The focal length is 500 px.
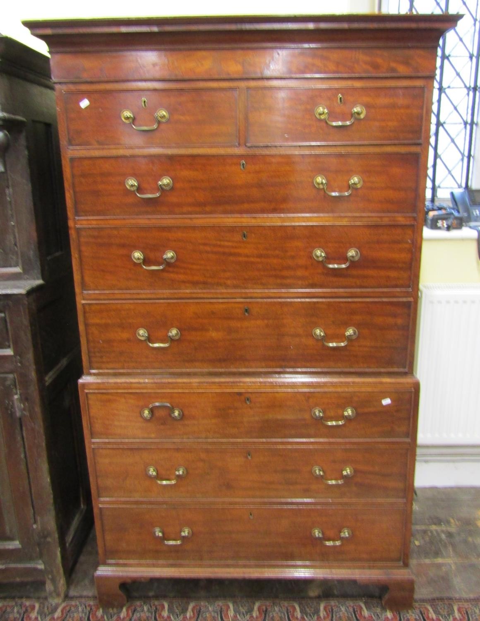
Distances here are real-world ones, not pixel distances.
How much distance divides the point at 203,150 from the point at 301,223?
0.30 meters

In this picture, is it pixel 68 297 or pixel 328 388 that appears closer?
pixel 328 388

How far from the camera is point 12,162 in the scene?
1310mm

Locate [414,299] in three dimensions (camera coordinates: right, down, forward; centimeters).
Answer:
(46, -3, 132)

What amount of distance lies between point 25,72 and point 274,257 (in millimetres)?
848

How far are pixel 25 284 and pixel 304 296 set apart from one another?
76 cm

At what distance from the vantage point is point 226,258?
130 centimetres

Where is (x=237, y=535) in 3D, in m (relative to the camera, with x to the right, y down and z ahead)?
(-0.01, 0.67, 1.49)

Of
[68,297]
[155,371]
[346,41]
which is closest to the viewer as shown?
[346,41]

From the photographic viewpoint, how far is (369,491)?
1.44 meters

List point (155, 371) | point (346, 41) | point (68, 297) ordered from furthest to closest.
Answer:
point (68, 297) > point (155, 371) > point (346, 41)

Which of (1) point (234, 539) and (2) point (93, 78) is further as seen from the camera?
(1) point (234, 539)

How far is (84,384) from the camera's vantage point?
137cm

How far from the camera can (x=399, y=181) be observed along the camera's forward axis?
1.25m

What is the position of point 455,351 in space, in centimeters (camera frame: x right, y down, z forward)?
(80, 15, 184)

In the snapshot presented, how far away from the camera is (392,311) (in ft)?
4.36

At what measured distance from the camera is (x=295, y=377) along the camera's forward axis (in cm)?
138

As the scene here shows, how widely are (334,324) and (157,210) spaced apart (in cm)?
56

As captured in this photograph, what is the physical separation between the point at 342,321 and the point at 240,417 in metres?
0.39

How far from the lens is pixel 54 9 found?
1.73 m

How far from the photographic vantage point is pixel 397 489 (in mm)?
1434

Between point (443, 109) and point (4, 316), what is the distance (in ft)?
5.96

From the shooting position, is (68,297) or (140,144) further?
(68,297)
